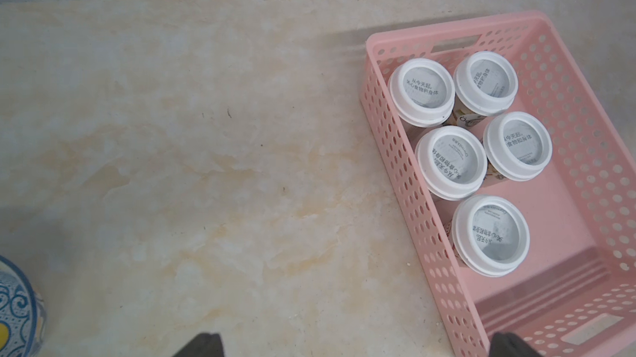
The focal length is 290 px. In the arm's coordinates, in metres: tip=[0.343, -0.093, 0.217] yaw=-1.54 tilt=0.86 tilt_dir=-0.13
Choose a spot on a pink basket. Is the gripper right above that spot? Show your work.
Pink basket: at (607, 276)
Where the gripper would land: (307, 309)
Error right in the image ≈ 0.359 m
Error up in the image ≈ 0.032 m
Image right, in the arm's axes = (cos(yaw), sin(yaw)) = (cos(-1.54), sin(-1.54)) = (0.031, -1.000)
Image up, in the arm's axes = (-sin(yaw), cos(yaw)) = (1.000, 0.031)
Move = error right · image right + error up · image up = 0.359 · (0.031, -1.000) + 0.032 · (1.000, 0.031) = (0.043, -0.358) m
Goal = tip + move = (0.343, -0.093) + (0.043, -0.358) = (0.386, -0.451) m
Distance to move = √(0.043² + (-0.358)²) = 0.361 m
Lined up (within 0.02 m)? 0.361 ≥ 0.02, so no
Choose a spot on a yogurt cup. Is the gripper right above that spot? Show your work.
Yogurt cup: at (515, 135)
Where the gripper would land: (307, 309)
Error right in the image ≈ 0.203 m
Error up in the image ≈ 0.156 m
Image right, in the arm's axes = (cos(yaw), sin(yaw)) = (cos(-1.54), sin(-1.54)) = (0.031, -1.000)
Image up, in the arm's axes = (-sin(yaw), cos(yaw)) = (1.000, 0.031)
Move = error right · image right + error up · image up = 0.203 · (0.031, -1.000) + 0.156 · (1.000, 0.031) = (0.162, -0.198) m
Goal = tip + move = (0.343, -0.093) + (0.162, -0.198) = (0.505, -0.291) m
Distance to move = √(0.162² + (-0.198)²) = 0.256 m
Lined up (within 0.02 m)? 0.256 ≥ 0.02, so no
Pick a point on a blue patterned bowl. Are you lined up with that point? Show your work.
Blue patterned bowl: at (8, 337)
Where the gripper would land: (307, 309)
Error right in the image ≈ -0.237 m
Error up in the image ≈ -0.016 m
Image right, in the arm's axes = (cos(yaw), sin(yaw)) = (cos(-1.54), sin(-1.54)) = (0.031, -1.000)
Image up, in the arm's axes = (-sin(yaw), cos(yaw)) = (1.000, 0.031)
Move = error right · image right + error up · image up = -0.237 · (0.031, -1.000) + (-0.016) · (1.000, 0.031) = (-0.023, 0.237) m
Goal = tip + move = (0.343, -0.093) + (-0.023, 0.237) = (0.320, 0.144) m
Distance to move = √((-0.023)² + 0.237²) = 0.238 m
Lined up (within 0.02 m)? 0.238 ≥ 0.02, so no
